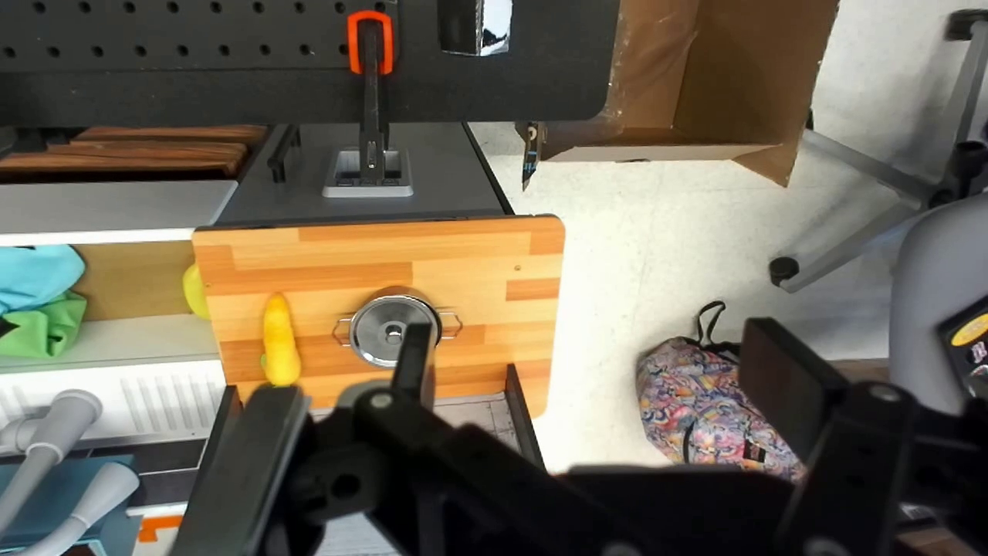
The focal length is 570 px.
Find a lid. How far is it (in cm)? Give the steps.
Position in the image: (378, 329)
Opposite edges: (352, 349), (433, 308)
Apparent size = sqrt((433 - 352)^2 + (349 - 308)^2) = 91 px
True size: about 10.3 cm
Distance from the camera = focal length * true size / apparent size = 570 * 10.3 / 91 = 64.5 cm
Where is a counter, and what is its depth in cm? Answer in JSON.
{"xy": [471, 254], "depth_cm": 63.0}
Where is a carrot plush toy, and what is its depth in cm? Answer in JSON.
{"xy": [279, 335], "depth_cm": 61.0}
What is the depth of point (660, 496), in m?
0.089
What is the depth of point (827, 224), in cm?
134.4
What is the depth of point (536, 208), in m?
1.203
